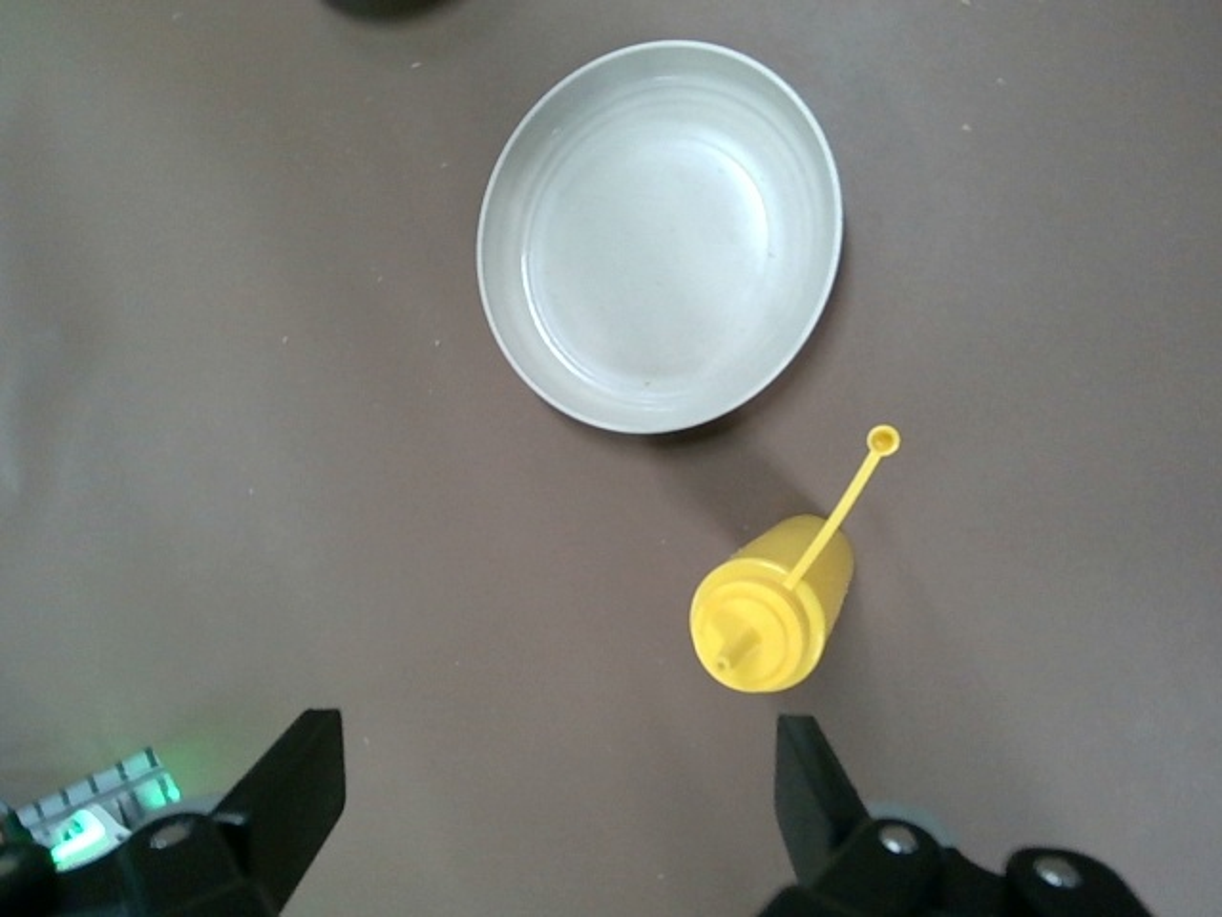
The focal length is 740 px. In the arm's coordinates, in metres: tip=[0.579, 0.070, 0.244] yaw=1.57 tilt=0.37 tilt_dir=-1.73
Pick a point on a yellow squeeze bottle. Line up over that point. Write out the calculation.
Yellow squeeze bottle: pixel (766, 610)
Where the gripper would land: (689, 613)
Gap right in the picture ~ 0.028 m
Gap up in the picture ~ 0.005 m
Picture right, in the arm's axes = (cos(yaw), sin(yaw)) = (cos(1.57), sin(1.57)) = (0.001, 1.000)
Picture up, in the arm's axes = (-sin(yaw), cos(yaw)) = (-1.000, 0.001)
Move = gap right * picture right + gap up * picture up = 0.028 * (0.001, 1.000) + 0.005 * (-1.000, 0.001) = (-0.005, 0.028) m
Target = tip + move = (0.579, 0.070) + (-0.005, 0.028) = (0.574, 0.098) m
Length of the move = sqrt((-0.005)**2 + 0.028**2) = 0.028 m
Lined up already (within 0.02 m)? 0.028 >= 0.02, so no
